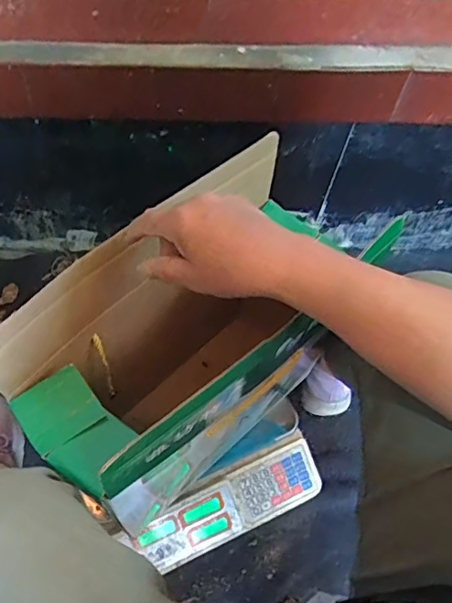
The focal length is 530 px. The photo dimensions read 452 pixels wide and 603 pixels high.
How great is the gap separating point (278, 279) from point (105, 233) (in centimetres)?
59.7

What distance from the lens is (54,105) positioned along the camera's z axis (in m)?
0.679

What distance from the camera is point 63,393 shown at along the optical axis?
48.1cm

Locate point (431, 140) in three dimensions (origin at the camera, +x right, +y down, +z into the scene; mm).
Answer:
(276, -210, 813)

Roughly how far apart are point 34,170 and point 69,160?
2.18 inches

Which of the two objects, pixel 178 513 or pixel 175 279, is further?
pixel 178 513

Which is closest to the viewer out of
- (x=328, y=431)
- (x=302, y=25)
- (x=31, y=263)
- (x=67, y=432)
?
(x=67, y=432)

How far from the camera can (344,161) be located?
840 mm

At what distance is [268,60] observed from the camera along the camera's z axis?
0.665 m

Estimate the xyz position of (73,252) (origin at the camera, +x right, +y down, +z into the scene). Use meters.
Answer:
(-0.274, -0.083, 0.959)

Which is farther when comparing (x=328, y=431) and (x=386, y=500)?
(x=328, y=431)

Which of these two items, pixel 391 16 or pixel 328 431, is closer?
pixel 391 16

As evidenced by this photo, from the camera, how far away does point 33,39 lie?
2.065 ft

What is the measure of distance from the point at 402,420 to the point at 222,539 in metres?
0.399

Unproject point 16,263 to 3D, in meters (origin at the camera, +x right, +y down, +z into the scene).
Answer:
(-0.379, -0.065, 0.951)

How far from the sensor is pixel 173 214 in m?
0.397

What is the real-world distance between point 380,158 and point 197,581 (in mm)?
661

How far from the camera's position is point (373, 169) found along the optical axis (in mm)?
860

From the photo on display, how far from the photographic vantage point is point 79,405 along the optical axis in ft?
1.571

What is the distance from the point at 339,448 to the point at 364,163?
1.394ft

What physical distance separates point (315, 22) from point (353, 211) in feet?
1.127

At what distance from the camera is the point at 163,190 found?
2.851 feet

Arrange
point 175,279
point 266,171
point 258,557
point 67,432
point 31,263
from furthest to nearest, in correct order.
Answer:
point 31,263, point 258,557, point 266,171, point 67,432, point 175,279
